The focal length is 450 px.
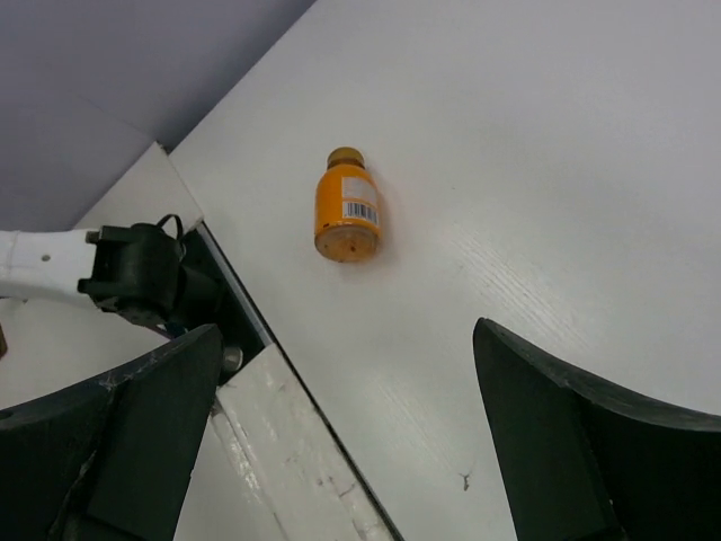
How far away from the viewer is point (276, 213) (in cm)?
53.4

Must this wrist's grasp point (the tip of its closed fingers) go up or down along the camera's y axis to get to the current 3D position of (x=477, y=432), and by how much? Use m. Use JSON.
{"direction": "down", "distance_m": 0.112}

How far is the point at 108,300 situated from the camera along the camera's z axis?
0.38 meters

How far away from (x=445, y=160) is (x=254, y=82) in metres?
0.33

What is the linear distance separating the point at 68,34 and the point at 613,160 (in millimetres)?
605

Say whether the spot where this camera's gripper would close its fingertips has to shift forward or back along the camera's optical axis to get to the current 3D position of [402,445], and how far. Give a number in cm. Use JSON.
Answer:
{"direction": "forward", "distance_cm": 24.0}

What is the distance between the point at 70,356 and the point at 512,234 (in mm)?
596

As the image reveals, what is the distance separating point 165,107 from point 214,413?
43.5 cm

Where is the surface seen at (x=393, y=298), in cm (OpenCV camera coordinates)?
(3.0, 2.4, 43.7)

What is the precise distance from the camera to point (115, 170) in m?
0.65

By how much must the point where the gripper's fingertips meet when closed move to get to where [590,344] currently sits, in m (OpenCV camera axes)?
(0.187, 0.037, 0.204)

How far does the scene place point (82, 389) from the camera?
0.09m

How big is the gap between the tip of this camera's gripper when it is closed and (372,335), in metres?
0.29

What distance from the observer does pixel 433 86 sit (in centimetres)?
49.8

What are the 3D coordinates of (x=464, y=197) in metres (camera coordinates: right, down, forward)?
(0.101, -0.075, 0.439)

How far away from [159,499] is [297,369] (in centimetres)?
35.6

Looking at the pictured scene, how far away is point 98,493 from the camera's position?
8.1 centimetres

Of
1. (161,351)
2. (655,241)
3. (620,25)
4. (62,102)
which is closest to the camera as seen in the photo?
(161,351)

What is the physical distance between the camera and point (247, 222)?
55.0 centimetres

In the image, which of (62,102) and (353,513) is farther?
(62,102)

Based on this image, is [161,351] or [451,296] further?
[451,296]

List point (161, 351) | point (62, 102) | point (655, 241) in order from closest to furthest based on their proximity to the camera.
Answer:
point (161, 351)
point (655, 241)
point (62, 102)

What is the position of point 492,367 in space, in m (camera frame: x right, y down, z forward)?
(0.038, 0.027, 0.128)

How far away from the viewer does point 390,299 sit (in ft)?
1.44

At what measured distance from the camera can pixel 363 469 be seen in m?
0.40

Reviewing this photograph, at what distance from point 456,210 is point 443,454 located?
0.23 meters
